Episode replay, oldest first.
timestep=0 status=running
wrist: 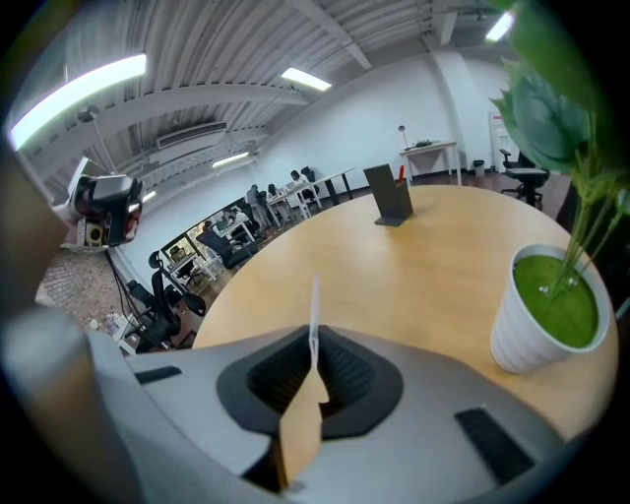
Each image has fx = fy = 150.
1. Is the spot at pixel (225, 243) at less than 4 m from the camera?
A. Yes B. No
A
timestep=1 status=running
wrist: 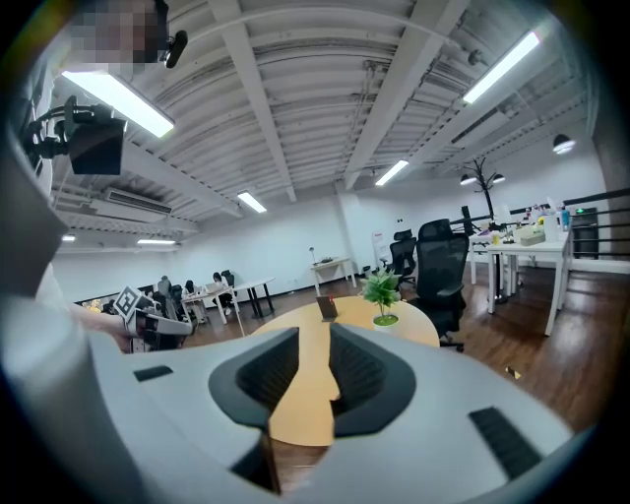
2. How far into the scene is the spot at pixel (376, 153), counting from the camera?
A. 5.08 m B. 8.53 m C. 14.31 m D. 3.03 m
D
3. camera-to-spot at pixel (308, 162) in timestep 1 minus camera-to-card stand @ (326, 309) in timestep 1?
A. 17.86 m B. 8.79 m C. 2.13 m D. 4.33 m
C
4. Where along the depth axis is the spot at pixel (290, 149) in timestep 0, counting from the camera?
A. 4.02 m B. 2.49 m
A
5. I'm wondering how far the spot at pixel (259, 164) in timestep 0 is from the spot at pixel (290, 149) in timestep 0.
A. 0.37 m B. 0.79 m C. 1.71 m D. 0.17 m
C
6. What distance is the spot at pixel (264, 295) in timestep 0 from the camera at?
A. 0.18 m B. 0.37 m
B
